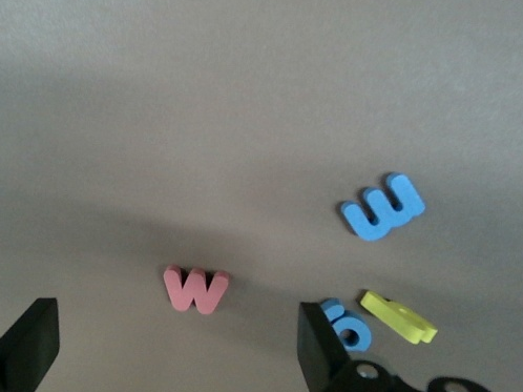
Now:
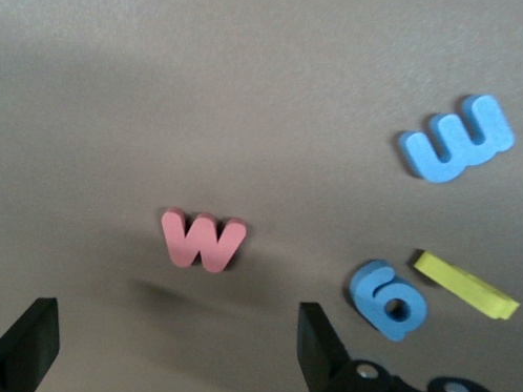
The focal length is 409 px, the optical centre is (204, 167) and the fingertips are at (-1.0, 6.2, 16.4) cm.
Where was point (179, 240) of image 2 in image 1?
[177, 290]
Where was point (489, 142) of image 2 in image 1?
[406, 209]
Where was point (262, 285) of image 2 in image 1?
[243, 322]
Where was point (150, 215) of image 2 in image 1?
[154, 271]
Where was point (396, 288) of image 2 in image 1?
[346, 321]
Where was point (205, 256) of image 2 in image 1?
[198, 302]
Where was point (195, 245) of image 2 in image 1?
[190, 294]
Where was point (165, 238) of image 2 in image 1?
[167, 289]
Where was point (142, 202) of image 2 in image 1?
[147, 260]
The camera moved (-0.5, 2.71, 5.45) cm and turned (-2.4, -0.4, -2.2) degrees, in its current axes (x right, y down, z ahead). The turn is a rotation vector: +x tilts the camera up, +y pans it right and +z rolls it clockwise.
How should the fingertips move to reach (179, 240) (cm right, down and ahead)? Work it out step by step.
In image 1: (177, 290)
Lens distortion: small
With the camera's turn undone = (177, 290) rotated by (2.4, 0.4, 2.2) degrees = (176, 270)
Disparity in y = 270 - 240 = 30 px
Pixels from centre = 270 - 167 = 103 px
Depth = (focal length * move down - pixels from centre * move ahead) / disparity = (409 * 2.71 - 103 * 5.45) / 30 = (1108.39 - 561.35) / 30 = 547.04 / 30 = 18.2 cm
Right of the camera = (x - centre x) * depth / focal length = (179 - 204) * 18.2 / 409 = -1.1 cm
Down from the camera = (y - centre y) * depth / focal length = (240 - 167) * 18.2 / 409 = 3.2 cm
From the fingertips = (right, down, depth) - fingertips = (-1.1, 3.2, 18.2) - (-1.0, 6.2, 16.4) = (-0.1, -3.0, 1.8) cm
Would the fingertips close on that exact spot? no
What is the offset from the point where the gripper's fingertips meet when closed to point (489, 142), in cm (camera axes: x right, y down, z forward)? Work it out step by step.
In image 1: (406, 209)
Lens distortion: small
With the camera's turn undone = (406, 209) rotated by (2.4, 0.4, 2.2) degrees = (407, 200)
Disparity in x = 407 - 489 = -82 px
Pixels from centre = 407 - 204 = 203 px
Depth = (focal length * move right - pixels from centre * move ahead) / disparity = (409 * (-0.5) - 203 * 5.45) / (-82) = (-204.5 - 1106.35) / (-82) = -1310.85 / (-82) = 16.0 cm
Right of the camera ~ 11.3 cm
Down from the camera ~ -1.0 cm
From the fingertips = (right, down, depth) - fingertips = (11.3, -1.0, 16.0) - (-1.0, 6.2, 16.4) = (12.3, -7.2, -0.4) cm
Would the fingertips close on that exact spot? no
